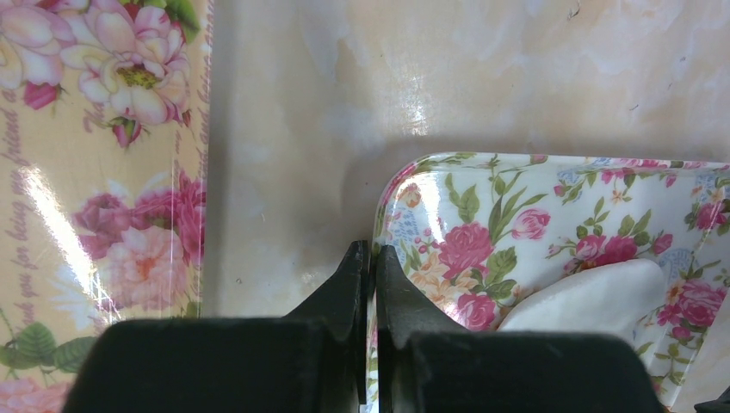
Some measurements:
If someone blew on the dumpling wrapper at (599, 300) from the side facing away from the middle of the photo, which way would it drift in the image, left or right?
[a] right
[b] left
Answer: b
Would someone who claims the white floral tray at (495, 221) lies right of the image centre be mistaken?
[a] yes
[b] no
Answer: b
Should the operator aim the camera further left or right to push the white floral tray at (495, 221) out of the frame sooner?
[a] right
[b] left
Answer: b
